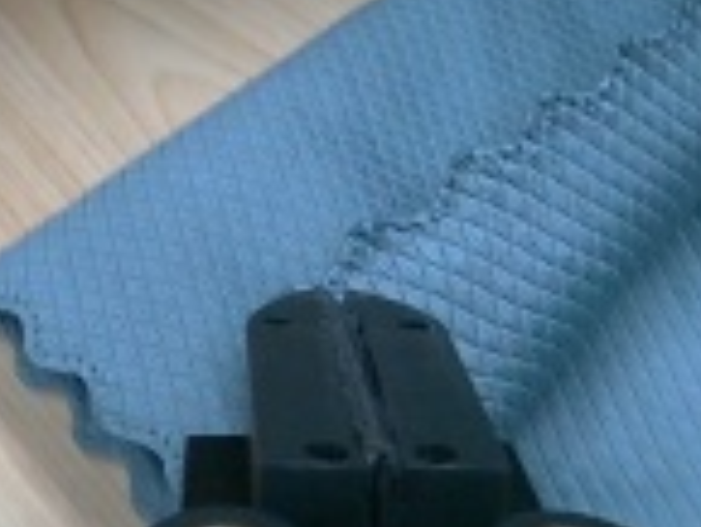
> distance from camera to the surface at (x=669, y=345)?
Maybe 13.3 cm.
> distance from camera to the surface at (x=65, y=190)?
Maybe 16.2 cm.
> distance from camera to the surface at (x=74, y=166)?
Maybe 16.6 cm.
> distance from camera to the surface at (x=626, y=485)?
Maybe 11.7 cm.
